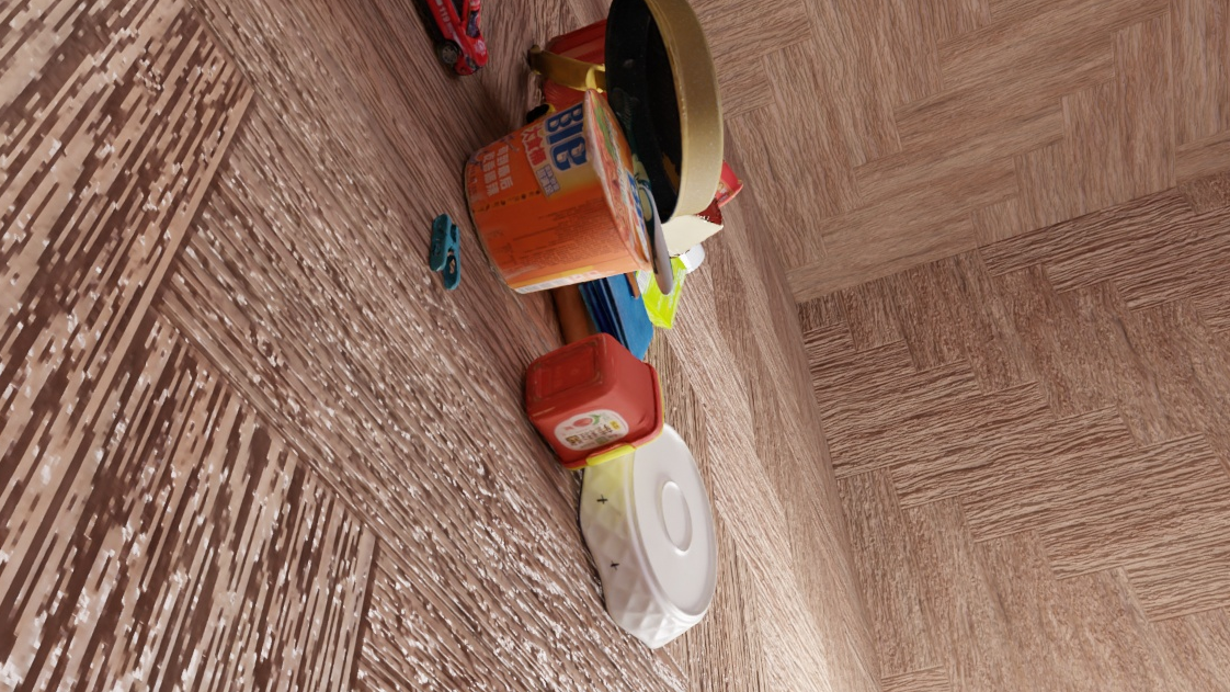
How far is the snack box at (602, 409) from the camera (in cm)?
76.7
